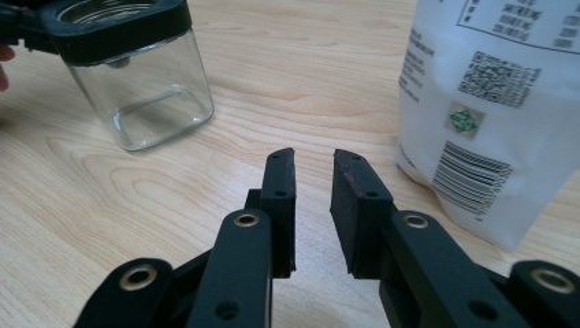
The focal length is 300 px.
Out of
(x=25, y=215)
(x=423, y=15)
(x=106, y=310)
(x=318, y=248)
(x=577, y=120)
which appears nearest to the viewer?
(x=106, y=310)

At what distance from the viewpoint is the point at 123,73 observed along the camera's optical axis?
6.65 inches

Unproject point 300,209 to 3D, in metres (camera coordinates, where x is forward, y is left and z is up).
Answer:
(0.160, -0.006, -0.025)

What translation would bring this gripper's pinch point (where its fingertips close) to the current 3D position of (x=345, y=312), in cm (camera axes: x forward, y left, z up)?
(1.0, -1.4, -5.5)

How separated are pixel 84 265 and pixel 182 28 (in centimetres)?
13.7

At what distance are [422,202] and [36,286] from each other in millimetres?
194

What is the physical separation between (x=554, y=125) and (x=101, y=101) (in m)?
0.214

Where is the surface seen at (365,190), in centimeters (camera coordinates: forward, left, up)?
(7.7, -2.0, -0.7)

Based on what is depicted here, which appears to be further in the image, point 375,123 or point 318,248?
point 375,123

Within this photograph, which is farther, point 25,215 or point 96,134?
point 96,134

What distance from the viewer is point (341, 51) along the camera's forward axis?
287 millimetres

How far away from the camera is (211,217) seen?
16.0cm

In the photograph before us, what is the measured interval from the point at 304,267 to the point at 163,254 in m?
0.070

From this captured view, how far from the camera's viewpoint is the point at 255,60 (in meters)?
0.286

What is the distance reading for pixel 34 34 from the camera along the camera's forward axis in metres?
0.199

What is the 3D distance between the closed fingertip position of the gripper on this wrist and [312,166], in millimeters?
70

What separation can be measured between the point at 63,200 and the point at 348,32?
29.3cm

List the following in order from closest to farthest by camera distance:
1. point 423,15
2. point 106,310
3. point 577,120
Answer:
1. point 106,310
2. point 577,120
3. point 423,15

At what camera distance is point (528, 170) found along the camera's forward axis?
0.350 ft

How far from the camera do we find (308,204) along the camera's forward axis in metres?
0.162

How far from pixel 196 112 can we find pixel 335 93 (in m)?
0.108

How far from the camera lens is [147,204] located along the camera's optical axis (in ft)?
0.556

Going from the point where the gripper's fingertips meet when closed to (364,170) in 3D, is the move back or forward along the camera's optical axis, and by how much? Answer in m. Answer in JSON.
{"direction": "back", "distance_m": 0.024}

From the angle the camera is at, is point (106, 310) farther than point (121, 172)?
No

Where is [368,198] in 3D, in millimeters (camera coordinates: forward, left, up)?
(74, -20, -9)

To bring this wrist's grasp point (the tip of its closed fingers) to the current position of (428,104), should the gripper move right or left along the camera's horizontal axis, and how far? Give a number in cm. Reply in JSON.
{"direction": "right", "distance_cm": 5.0}

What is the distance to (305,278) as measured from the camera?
0.437 ft
